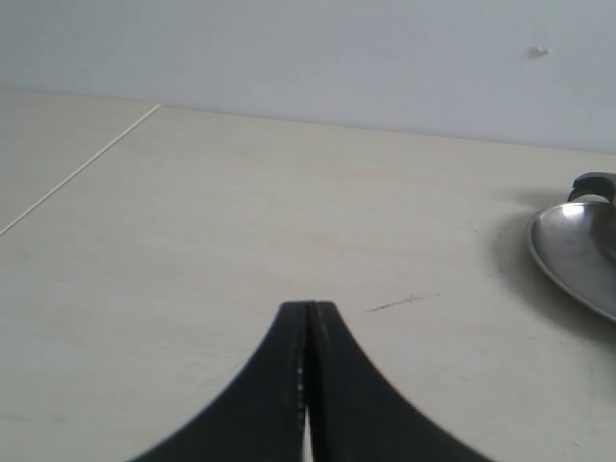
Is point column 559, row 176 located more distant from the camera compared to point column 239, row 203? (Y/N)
Y
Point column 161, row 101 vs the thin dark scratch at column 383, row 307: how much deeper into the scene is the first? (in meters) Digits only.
0.340
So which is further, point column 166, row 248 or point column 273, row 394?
point column 166, row 248
